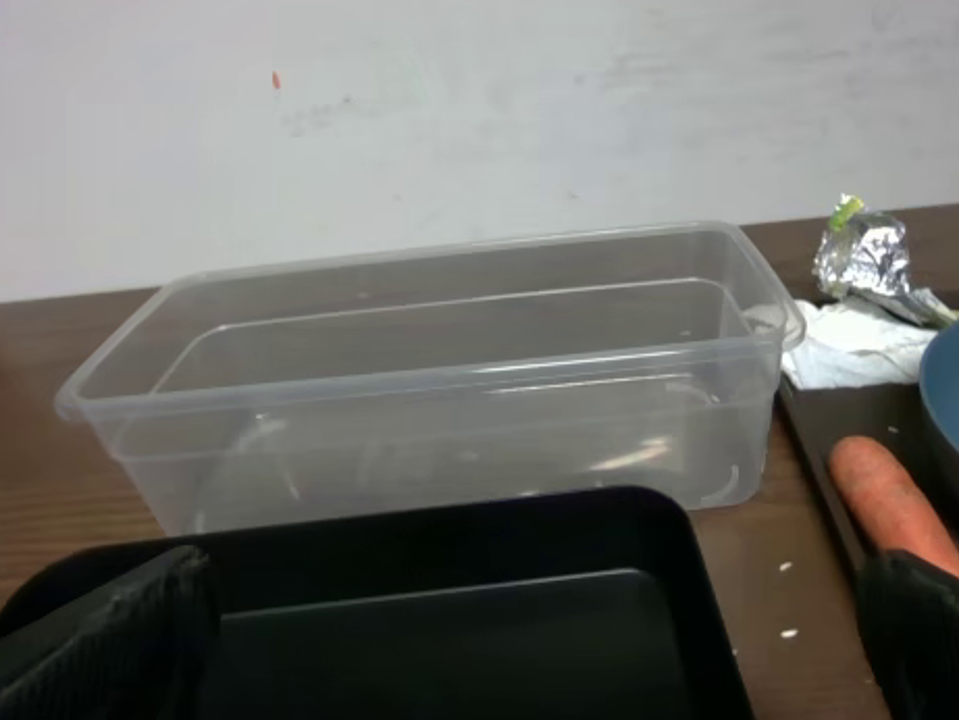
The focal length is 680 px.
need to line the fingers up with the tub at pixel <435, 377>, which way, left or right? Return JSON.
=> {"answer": "left"}
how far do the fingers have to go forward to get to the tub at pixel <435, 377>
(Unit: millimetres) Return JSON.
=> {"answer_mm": 162}
